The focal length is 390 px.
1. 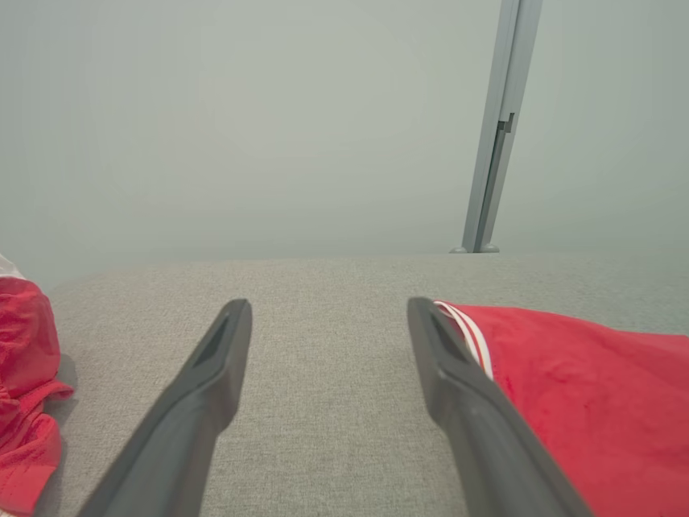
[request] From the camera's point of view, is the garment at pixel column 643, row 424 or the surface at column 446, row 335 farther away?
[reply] the garment at pixel column 643, row 424
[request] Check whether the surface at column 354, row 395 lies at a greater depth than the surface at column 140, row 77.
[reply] no
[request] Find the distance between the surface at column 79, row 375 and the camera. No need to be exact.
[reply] roughly 31 cm
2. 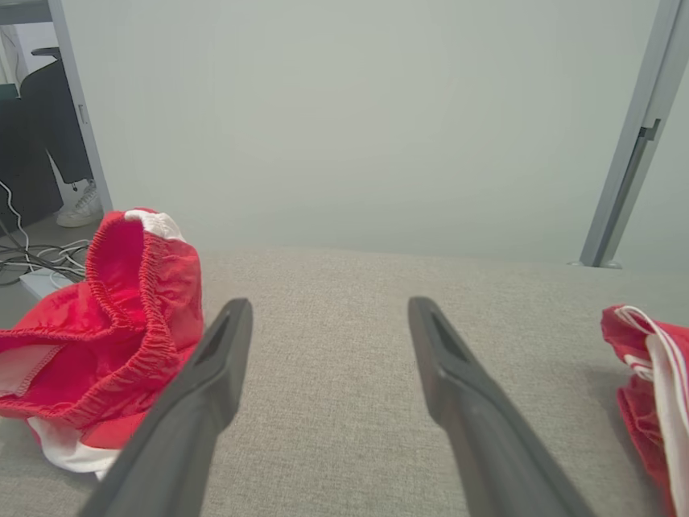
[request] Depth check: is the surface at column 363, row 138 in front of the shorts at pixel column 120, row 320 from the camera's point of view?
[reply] no
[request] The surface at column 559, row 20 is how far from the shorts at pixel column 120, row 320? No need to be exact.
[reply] roughly 71 cm
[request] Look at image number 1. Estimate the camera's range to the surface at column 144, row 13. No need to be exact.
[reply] roughly 61 cm
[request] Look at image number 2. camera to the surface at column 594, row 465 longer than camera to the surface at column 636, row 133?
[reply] no
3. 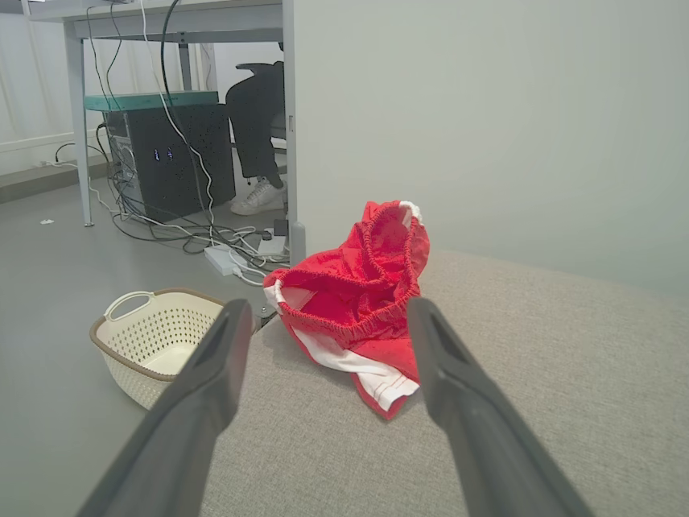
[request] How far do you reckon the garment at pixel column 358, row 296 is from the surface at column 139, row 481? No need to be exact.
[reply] roughly 29 cm
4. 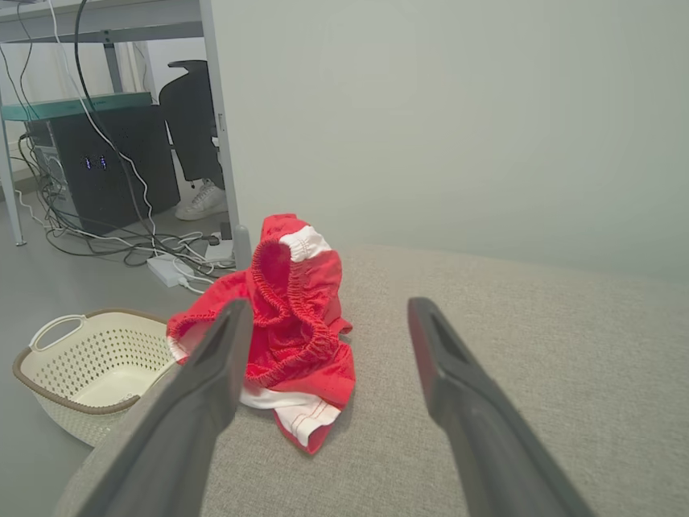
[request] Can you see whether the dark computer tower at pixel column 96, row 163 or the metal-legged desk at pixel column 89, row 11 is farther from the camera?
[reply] the dark computer tower
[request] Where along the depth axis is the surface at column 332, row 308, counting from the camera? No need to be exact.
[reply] roughly 32 cm
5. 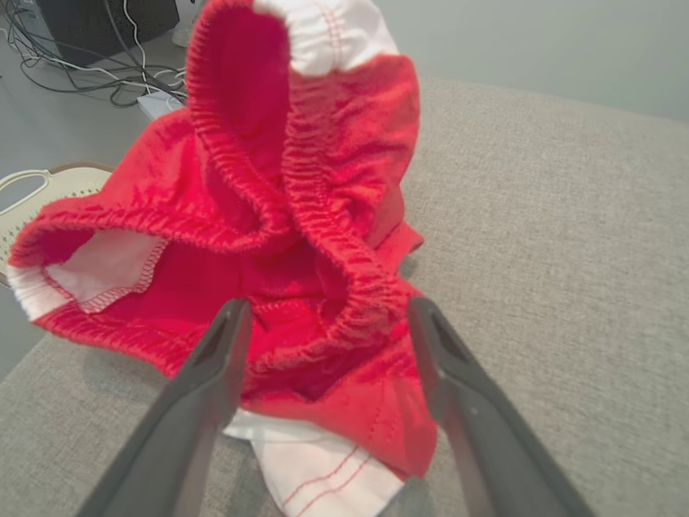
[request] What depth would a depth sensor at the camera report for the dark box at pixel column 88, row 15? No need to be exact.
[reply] roughly 132 cm
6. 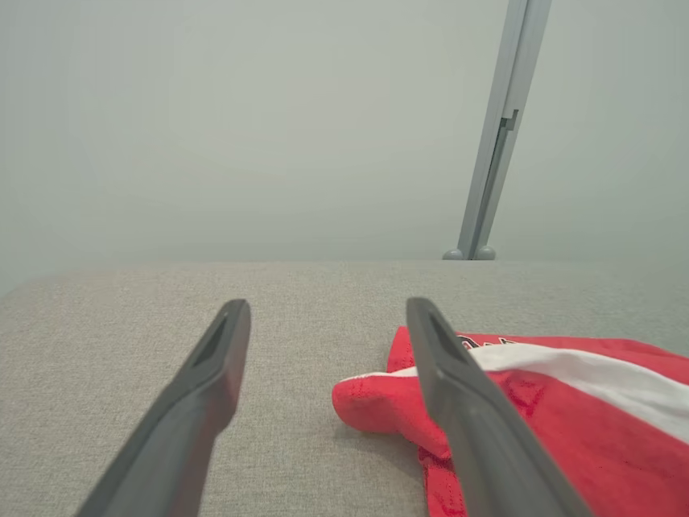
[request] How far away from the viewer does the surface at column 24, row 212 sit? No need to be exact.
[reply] roughly 68 cm
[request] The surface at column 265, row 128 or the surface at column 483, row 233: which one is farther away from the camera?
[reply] the surface at column 483, row 233
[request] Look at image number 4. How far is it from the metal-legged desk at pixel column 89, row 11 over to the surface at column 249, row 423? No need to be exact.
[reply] roughly 115 cm
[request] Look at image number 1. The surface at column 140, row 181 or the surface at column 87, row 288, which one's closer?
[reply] the surface at column 87, row 288
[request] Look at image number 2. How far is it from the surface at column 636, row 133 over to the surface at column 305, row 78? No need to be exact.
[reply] roughly 56 cm
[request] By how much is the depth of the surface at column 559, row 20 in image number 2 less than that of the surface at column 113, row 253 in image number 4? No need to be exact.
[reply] 88 cm
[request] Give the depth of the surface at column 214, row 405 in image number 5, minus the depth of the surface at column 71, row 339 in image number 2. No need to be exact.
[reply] -14 cm
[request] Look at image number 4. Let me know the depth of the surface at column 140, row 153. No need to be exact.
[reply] roughly 172 cm
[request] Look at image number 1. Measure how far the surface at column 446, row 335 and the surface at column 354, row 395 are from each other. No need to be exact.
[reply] roughly 21 cm
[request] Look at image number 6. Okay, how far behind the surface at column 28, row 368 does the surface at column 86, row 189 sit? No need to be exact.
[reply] roughly 38 cm
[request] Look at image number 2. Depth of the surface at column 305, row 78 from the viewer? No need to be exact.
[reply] roughly 69 cm
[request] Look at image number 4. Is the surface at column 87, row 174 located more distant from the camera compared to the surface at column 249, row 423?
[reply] yes
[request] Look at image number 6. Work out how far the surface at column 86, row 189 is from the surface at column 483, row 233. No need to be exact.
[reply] roughly 74 cm
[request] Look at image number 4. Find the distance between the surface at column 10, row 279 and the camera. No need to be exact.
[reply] roughly 132 cm
